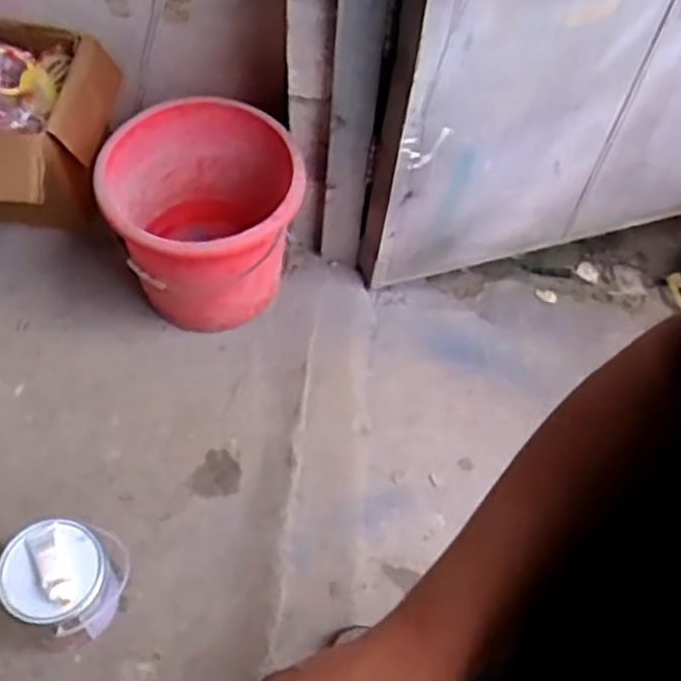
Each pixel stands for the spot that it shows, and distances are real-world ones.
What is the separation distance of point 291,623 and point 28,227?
1.00 meters

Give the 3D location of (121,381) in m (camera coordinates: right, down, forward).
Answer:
(-0.456, 0.086, 1.620)

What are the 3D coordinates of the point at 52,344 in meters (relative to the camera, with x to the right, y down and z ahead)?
(-0.599, 0.008, 1.610)

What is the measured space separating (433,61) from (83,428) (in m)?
0.97

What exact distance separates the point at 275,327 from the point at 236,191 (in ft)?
1.10

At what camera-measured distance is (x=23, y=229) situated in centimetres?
166.4

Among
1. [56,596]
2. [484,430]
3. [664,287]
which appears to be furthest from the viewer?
[664,287]

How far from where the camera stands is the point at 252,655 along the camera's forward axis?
4.336 ft

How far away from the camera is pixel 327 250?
1765 millimetres

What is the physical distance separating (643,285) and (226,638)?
1402 mm

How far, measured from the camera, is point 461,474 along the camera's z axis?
1.52 meters

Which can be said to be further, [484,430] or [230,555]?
[484,430]

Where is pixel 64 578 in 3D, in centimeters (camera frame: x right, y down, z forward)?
(-40.7, 35.1, 115.0)

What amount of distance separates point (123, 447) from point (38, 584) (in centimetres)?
44.4

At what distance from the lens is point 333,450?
151.5cm

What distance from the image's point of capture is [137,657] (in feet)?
4.19

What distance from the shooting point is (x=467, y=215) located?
1668 millimetres

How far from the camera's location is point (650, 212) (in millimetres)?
1929

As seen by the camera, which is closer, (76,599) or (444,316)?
(76,599)

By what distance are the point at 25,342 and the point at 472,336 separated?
3.196ft

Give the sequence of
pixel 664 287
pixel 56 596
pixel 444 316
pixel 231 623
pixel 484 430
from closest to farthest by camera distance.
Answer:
pixel 56 596 → pixel 231 623 → pixel 484 430 → pixel 444 316 → pixel 664 287

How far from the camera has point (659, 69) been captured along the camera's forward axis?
151.6cm

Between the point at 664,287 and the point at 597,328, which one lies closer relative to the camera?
the point at 597,328
